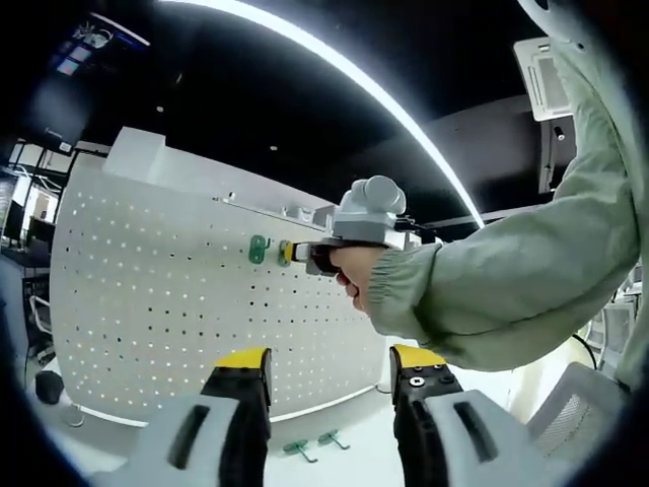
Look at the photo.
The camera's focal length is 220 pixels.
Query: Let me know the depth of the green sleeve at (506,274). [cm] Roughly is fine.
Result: 10 cm
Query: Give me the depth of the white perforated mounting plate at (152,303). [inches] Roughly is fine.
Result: 8 in
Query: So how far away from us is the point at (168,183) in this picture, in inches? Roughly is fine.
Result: 81 in
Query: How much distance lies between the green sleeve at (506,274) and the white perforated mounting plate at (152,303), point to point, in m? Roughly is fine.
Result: 0.36 m
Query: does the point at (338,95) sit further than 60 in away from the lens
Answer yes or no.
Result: yes
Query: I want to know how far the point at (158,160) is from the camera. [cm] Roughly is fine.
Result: 191 cm
